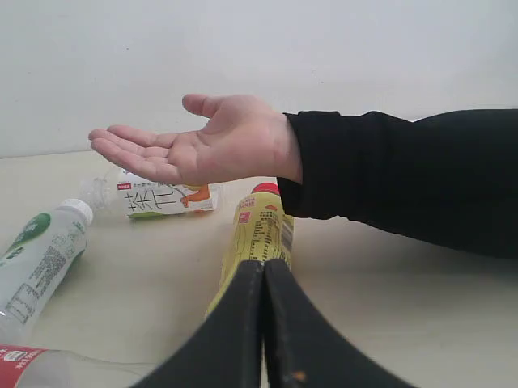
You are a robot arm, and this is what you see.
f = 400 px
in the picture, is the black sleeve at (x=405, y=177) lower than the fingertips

No.

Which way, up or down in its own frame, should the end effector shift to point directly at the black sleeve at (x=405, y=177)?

Shift down.

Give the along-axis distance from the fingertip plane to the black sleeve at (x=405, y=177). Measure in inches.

The black sleeve at (x=405, y=177) is 6.2 inches ahead.

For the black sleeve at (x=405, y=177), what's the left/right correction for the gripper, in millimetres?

It's 102 millimetres to the right.

